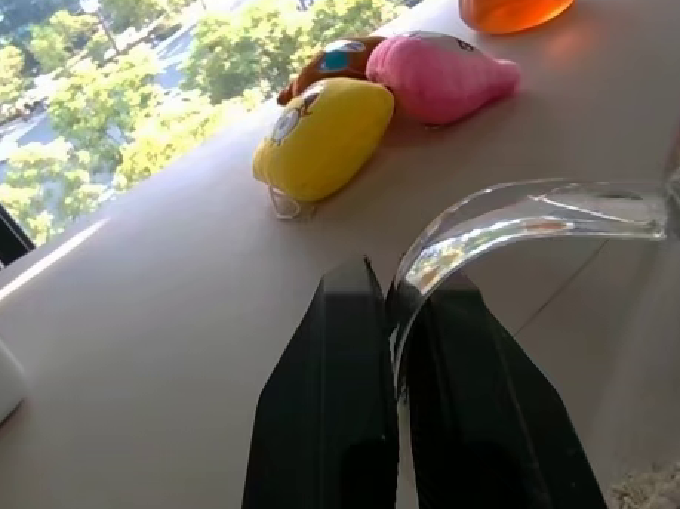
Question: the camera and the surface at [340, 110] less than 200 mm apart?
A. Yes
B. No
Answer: B

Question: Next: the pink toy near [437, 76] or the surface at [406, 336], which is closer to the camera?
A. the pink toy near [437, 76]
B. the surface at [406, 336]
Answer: B

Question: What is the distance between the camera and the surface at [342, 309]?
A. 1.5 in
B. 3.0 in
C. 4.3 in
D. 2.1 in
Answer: B

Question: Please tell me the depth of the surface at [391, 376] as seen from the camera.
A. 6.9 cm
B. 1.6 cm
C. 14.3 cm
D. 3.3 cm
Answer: A

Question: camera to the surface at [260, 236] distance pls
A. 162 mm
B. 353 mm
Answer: B

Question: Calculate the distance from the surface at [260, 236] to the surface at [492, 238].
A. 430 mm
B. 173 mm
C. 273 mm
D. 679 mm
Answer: C

